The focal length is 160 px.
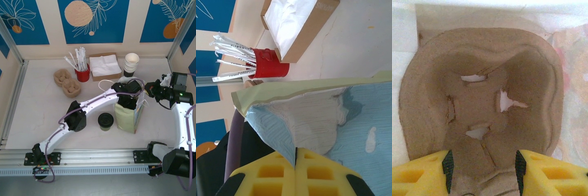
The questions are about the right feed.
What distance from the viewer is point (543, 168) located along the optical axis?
7.0cm

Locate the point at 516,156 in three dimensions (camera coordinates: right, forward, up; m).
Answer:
(0.015, 0.092, -0.033)

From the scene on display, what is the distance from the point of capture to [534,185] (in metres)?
0.064

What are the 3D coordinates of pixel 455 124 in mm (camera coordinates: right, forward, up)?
(-27, 124, -21)

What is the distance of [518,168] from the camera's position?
89mm

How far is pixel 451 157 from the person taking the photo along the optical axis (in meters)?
0.089

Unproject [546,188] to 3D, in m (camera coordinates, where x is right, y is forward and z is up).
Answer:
(0.019, 0.055, -0.031)

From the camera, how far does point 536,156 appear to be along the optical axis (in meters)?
0.081

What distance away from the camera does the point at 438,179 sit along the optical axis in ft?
0.217

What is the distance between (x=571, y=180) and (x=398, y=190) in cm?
6.4

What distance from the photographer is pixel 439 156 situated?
0.079 meters

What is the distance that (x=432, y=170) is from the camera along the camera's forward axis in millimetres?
66

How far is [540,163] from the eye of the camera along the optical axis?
7.3cm
